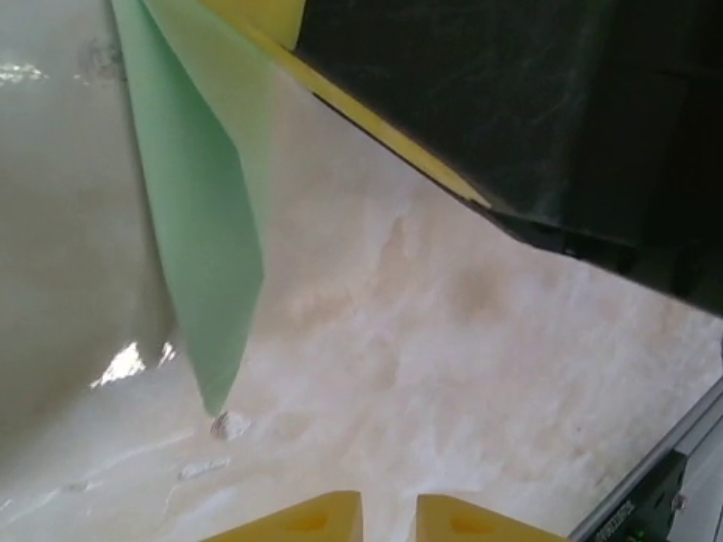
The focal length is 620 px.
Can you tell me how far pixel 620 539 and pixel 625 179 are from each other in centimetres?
31.6

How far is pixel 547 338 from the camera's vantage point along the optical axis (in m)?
0.220

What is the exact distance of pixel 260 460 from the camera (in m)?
0.136

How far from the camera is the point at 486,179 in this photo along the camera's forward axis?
65 mm

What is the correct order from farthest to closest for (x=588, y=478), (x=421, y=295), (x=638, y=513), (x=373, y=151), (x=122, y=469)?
(x=638, y=513) > (x=588, y=478) > (x=421, y=295) > (x=373, y=151) > (x=122, y=469)

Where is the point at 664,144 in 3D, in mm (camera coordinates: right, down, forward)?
(31, -13, 61)

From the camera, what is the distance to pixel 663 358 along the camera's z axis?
0.324m

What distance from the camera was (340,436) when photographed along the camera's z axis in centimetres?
15.2

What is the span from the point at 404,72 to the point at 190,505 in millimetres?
101

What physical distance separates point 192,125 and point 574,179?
0.068m

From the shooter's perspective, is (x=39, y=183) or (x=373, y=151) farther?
(x=373, y=151)

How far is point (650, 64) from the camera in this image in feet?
0.195

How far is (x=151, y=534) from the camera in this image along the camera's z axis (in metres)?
0.120

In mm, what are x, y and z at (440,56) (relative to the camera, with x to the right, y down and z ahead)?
(8, -21, 62)

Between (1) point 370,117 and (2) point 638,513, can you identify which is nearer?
(1) point 370,117

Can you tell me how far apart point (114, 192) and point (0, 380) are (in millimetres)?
34

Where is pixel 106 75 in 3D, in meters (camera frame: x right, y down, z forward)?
(-0.038, -0.029, 0.095)

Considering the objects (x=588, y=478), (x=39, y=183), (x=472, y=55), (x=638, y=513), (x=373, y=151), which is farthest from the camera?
(x=638, y=513)

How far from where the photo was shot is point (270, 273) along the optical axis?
0.125 metres

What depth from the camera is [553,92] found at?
6.1 centimetres

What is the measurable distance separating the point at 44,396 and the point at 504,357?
5.57 inches

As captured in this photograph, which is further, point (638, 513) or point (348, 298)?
point (638, 513)

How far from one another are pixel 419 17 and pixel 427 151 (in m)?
0.014
